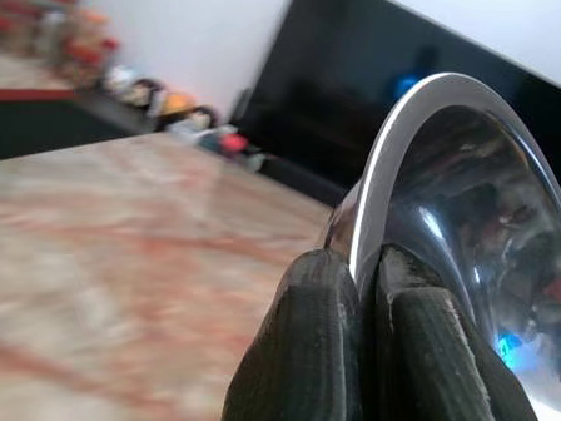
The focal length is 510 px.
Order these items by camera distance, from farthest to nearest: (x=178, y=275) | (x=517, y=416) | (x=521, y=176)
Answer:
(x=178, y=275)
(x=521, y=176)
(x=517, y=416)

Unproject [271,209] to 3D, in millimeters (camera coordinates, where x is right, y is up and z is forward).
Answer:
(-15, 0, 870)

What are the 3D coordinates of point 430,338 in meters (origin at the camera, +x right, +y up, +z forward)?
(0.019, -0.016, 0.063)

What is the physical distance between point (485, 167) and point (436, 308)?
0.124 metres

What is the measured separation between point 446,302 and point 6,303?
36.7cm

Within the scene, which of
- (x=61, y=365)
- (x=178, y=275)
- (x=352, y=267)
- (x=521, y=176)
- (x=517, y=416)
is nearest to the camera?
(x=517, y=416)

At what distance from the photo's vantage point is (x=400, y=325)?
0.222 feet

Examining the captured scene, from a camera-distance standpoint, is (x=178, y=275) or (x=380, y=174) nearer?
(x=380, y=174)

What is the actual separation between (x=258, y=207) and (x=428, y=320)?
0.791 meters

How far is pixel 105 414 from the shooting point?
308mm

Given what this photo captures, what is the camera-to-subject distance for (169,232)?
0.596 m

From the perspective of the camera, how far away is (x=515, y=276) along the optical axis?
0.194 m

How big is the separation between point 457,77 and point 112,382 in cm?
29.2

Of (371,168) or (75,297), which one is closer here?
(371,168)

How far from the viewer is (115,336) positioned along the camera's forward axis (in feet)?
1.243

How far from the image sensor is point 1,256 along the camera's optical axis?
413 millimetres

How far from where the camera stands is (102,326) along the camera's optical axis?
38.3 centimetres

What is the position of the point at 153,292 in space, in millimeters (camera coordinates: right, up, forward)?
(-113, -74, 459)

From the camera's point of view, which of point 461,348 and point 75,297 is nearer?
point 461,348

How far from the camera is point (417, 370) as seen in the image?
0.061 meters

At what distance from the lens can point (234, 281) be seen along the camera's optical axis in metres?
0.553

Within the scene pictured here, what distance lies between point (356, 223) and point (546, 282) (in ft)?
0.473
